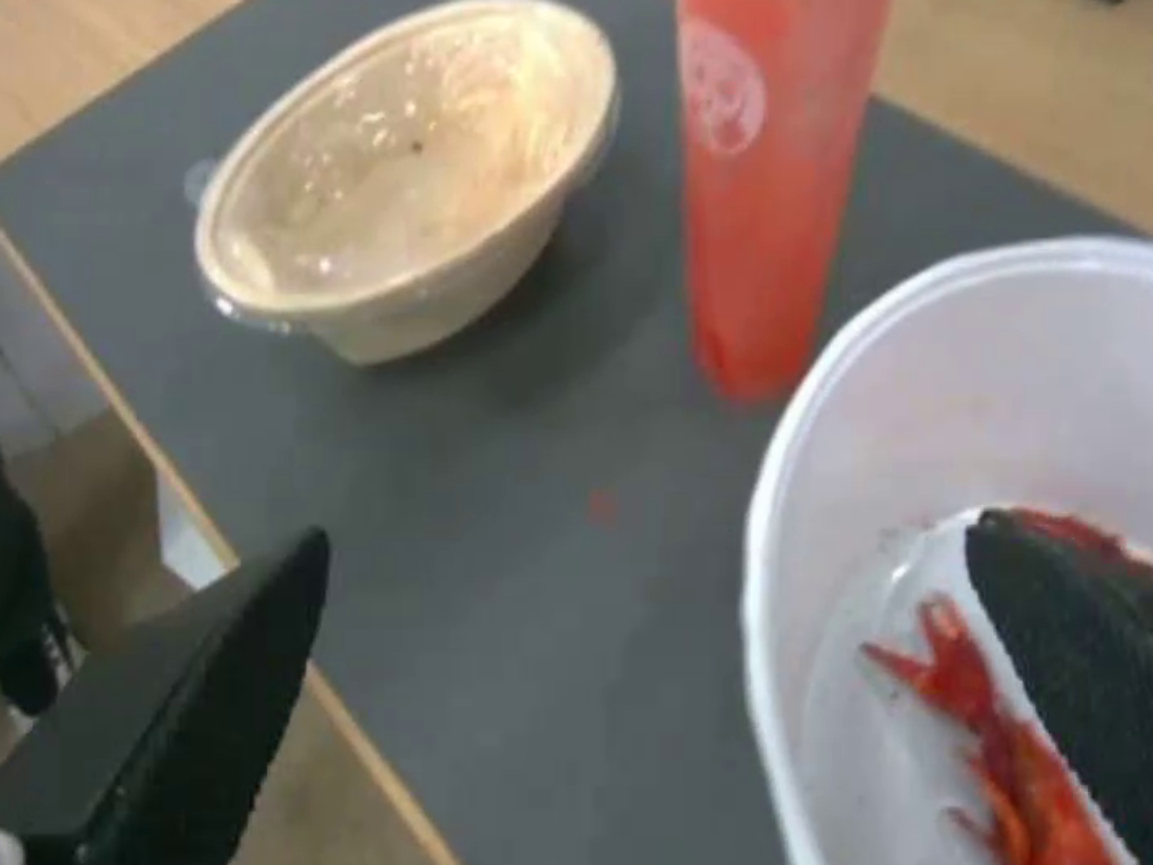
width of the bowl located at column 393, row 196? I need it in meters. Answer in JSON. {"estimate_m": 0.143}
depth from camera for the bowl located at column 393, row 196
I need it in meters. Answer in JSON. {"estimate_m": 0.442}
